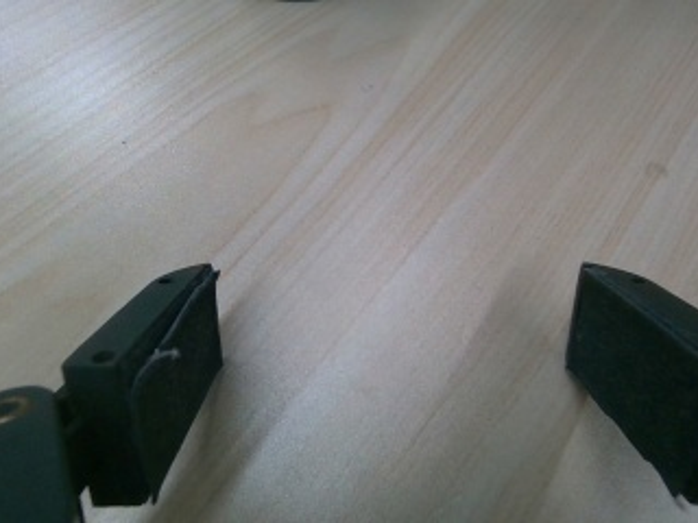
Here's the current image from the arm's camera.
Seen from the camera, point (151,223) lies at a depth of 12.5 centimeters.
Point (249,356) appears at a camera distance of 10.8 centimeters.
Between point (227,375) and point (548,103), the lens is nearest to point (227,375).
